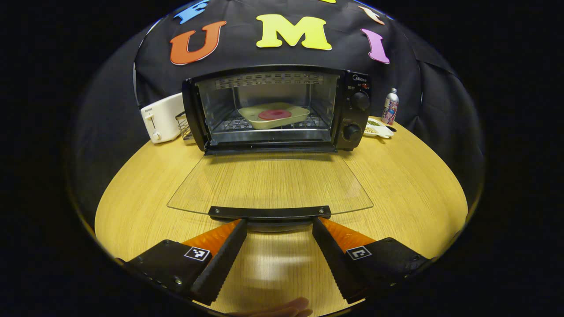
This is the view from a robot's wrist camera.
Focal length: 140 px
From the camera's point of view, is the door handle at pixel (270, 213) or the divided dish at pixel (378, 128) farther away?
the divided dish
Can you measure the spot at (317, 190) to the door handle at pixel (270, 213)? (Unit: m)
0.092 metres
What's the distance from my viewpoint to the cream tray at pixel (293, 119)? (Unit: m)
0.302 metres
